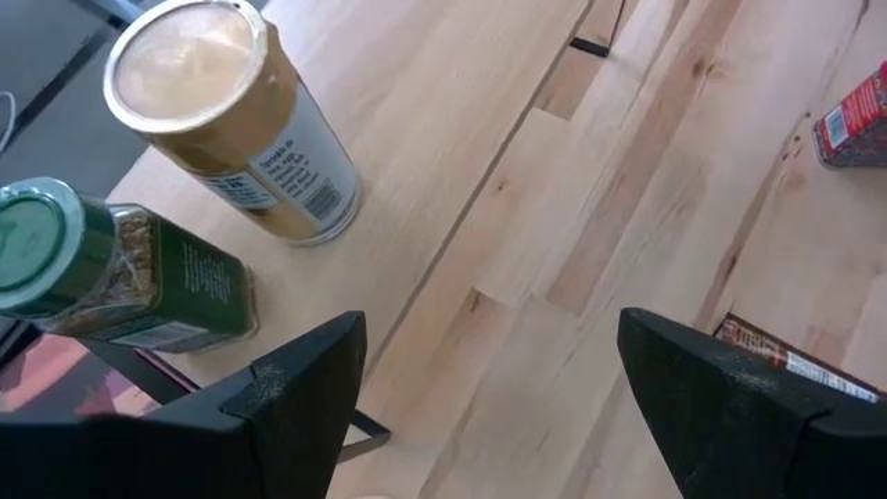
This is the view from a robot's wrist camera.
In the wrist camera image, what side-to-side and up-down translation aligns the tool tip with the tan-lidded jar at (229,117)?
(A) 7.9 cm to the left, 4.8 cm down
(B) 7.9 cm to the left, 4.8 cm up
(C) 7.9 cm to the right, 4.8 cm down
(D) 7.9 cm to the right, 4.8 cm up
B

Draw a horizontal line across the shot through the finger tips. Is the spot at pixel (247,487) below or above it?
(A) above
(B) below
B

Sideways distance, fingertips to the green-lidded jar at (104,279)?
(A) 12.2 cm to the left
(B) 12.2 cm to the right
A

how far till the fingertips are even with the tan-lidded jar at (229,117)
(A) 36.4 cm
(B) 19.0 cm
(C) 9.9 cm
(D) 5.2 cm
D

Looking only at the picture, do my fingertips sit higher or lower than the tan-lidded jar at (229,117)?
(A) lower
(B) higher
A

